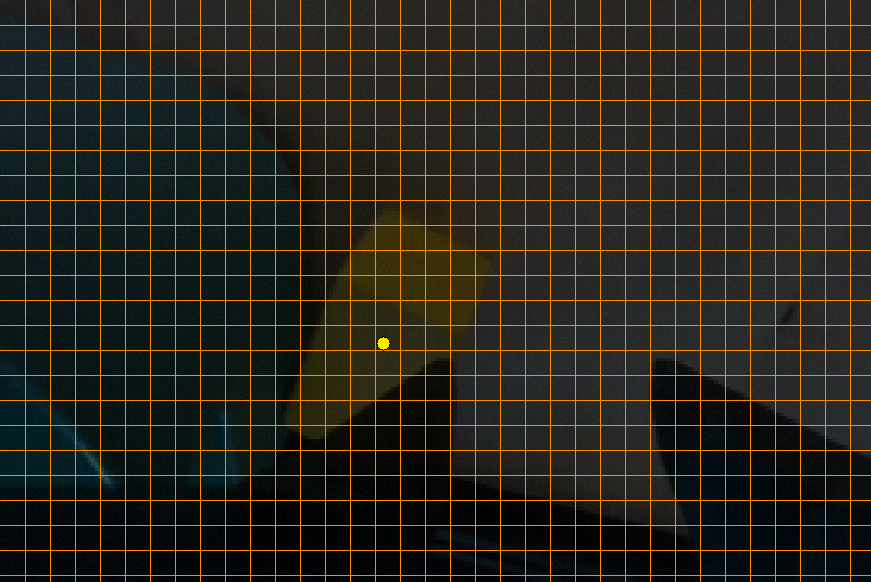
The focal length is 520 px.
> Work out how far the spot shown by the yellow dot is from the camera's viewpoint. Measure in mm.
115 mm
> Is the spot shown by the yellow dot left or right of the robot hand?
Left
